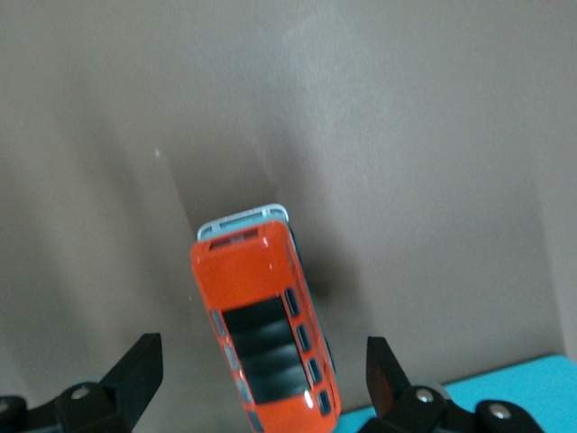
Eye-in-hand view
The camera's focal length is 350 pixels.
does the camera sit more than 9 centimetres from the bus located at [264, 326]
Reply YES or NO.
=> YES
The spot at [26, 41] vs the spot at [85, 370]: is the first one farther from the camera? Reply YES or NO.
=> NO
How much distance separates the camera from the spot at [60, 340] in cm?
=> 21.0 centimetres
the spot at [72, 362] further than 40 centimetres from cam
Reply YES or NO.
=> NO
depth of the spot at [331, 132]
(in cm)
=> 19.0 centimetres
What depth does the camera see the spot at [32, 337] at in cm?
=> 21.0 centimetres
What's the distance from my viewpoint to the spot at [107, 222] in cm?
=> 19.7 centimetres
Using depth, how far is the bus located at [264, 326] from the spot at [107, 222] in cm?
=> 11.1 centimetres
